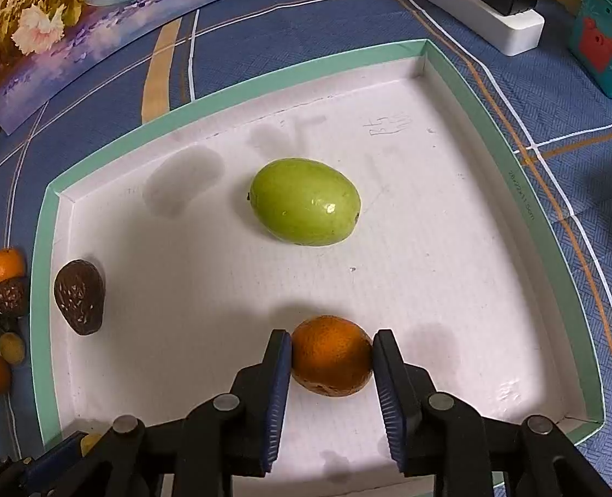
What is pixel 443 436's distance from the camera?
2.50 inches

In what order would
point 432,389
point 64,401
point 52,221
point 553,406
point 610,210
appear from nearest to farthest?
point 432,389 < point 553,406 < point 610,210 < point 64,401 < point 52,221

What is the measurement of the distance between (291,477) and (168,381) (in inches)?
3.09

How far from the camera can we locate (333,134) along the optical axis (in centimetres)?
18.4

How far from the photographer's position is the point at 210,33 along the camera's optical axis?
250 millimetres

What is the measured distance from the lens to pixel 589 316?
0.121 m

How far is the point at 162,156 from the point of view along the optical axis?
206 mm

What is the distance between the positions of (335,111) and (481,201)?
10.0cm

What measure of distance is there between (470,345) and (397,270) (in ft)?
0.159

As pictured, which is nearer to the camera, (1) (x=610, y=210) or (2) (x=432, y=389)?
(2) (x=432, y=389)

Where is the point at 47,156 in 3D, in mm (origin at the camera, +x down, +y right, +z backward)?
(-92, -260, -252)

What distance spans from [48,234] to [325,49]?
239 millimetres

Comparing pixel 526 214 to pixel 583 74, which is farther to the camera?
pixel 583 74

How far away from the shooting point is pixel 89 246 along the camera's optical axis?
19.7 cm

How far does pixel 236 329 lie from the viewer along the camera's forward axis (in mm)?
157

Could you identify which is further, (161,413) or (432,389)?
(161,413)

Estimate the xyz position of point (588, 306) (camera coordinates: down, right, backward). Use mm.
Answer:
(29, 141, -122)

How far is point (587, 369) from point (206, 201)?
0.691ft

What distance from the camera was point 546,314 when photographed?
123 millimetres

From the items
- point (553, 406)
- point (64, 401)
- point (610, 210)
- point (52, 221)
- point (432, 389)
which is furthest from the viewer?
point (52, 221)

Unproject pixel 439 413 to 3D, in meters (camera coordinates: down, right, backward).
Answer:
(0.039, 0.031, -0.068)

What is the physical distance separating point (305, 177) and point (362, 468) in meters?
0.129

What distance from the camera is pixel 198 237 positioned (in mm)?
179
